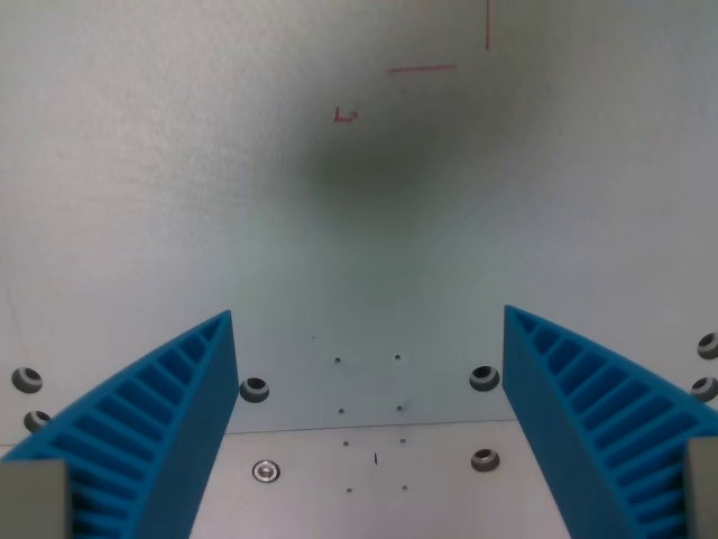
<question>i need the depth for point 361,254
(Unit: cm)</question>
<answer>~37.8 centimeters</answer>
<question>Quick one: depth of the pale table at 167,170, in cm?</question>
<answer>~35.6 centimeters</answer>
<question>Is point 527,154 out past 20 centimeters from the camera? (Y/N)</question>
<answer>Y</answer>
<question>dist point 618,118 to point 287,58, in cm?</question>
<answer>~17.0 centimeters</answer>
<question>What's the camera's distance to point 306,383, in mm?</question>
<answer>~413 millimeters</answer>
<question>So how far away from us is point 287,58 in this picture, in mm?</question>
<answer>~332 millimeters</answer>
